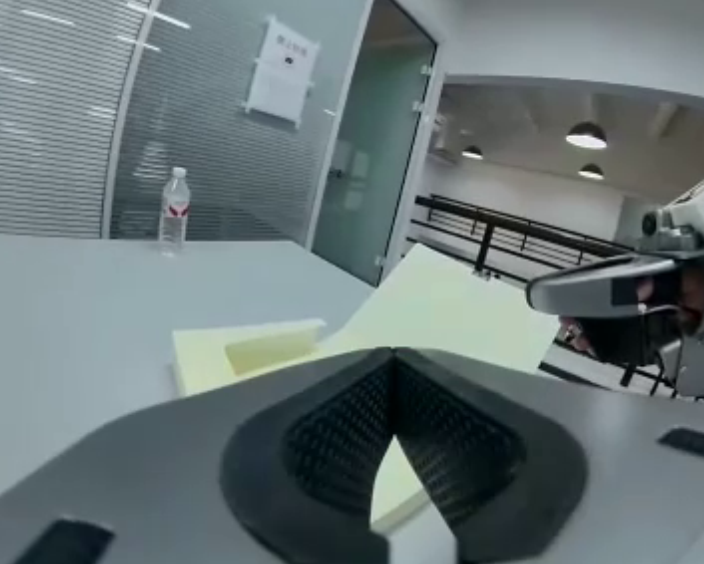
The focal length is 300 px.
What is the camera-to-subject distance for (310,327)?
50.4 cm

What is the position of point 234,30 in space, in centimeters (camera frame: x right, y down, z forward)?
(-56.9, -106.8, 100.4)

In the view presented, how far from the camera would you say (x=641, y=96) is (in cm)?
122.2

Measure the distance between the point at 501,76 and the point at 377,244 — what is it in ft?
5.80

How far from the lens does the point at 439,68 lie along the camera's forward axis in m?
2.02

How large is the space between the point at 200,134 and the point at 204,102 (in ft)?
0.47

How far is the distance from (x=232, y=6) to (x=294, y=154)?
0.80 meters

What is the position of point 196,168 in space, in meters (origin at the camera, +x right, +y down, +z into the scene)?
(-0.713, -0.476, 1.226)

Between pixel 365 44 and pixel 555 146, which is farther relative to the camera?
pixel 555 146

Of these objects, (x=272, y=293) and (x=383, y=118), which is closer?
(x=272, y=293)

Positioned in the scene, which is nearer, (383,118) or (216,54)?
(216,54)

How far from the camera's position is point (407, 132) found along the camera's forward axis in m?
2.23

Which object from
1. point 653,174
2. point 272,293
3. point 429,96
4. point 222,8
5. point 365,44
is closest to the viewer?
point 272,293

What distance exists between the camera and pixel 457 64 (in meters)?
2.00

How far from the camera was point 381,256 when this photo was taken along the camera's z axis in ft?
8.58

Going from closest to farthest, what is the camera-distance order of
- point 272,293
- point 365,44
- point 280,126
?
point 272,293, point 280,126, point 365,44

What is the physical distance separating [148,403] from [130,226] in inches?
43.82

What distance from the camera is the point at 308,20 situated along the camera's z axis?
3.864 feet

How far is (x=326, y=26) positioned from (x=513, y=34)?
5.222 feet

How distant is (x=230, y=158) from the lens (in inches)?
51.54

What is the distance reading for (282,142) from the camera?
4.751 ft

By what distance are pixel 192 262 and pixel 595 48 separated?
2.66m

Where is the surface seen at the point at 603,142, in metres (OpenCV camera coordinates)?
(2.842, -1.442, 2.432)
